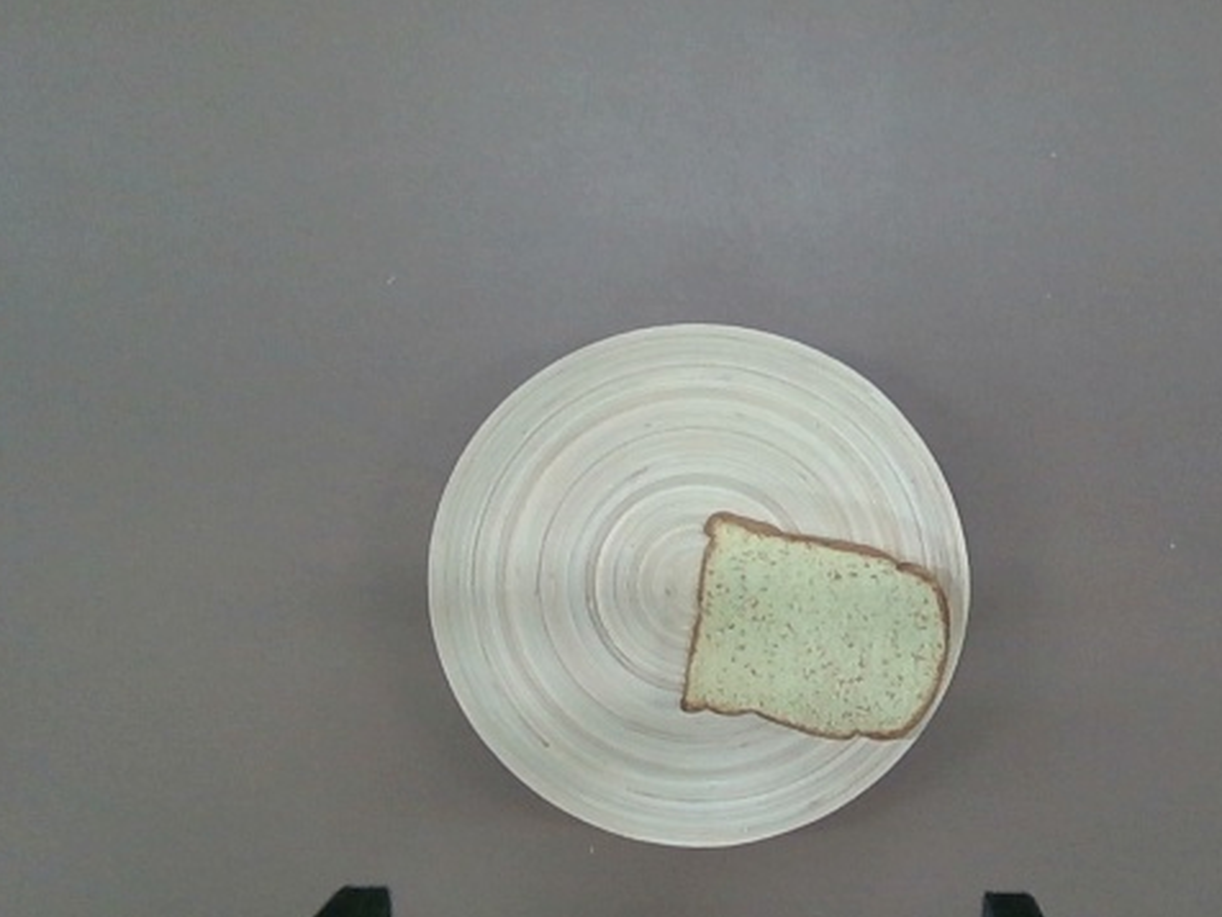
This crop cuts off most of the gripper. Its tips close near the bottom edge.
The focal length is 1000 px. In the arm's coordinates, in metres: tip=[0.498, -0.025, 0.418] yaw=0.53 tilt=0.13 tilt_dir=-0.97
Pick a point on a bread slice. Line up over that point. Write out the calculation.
Bread slice: at (817, 638)
Where the gripper would land: (729, 487)
Offset right in the picture ≈ 0.047 m
Offset up in the picture ≈ -0.080 m
Picture right, in the arm's axes = (cos(yaw), sin(yaw)) = (cos(0.53), sin(0.53)) = (0.863, 0.506)
Picture up, in the arm's axes = (-sin(yaw), cos(yaw)) = (-0.506, 0.863)
Move = offset right * picture right + offset up * picture up = 0.047 * (0.863, 0.506) + (-0.080) * (-0.506, 0.863) = (0.081, -0.045) m
Target = tip + move = (0.498, -0.025) + (0.081, -0.045) = (0.579, -0.070) m
Length of the move = sqrt(0.081^2 + (-0.045)^2) = 0.093 m
Lined up before moving (within 0.02 m)? 0.093 >= 0.02, so no
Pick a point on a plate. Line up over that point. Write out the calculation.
Plate: at (578, 499)
Where the gripper would land: (729, 487)
Offset right in the picture ≈ -0.084 m
Offset up in the picture ≈ -0.004 m
Picture right, in the arm's axes = (cos(yaw), sin(yaw)) = (cos(0.53), sin(0.53)) = (0.863, 0.506)
Picture up, in the arm's axes = (-sin(yaw), cos(yaw)) = (-0.506, 0.863)
Move = offset right * picture right + offset up * picture up = -0.084 * (0.863, 0.506) + (-0.004) * (-0.506, 0.863) = (-0.070, -0.046) m
Target = tip + move = (0.498, -0.025) + (-0.070, -0.046) = (0.428, -0.071) m
Length of the move = sqrt((-0.070)^2 + (-0.046)^2) = 0.084 m
Lined up before moving (within 0.02 m)? 0.084 >= 0.02, so no
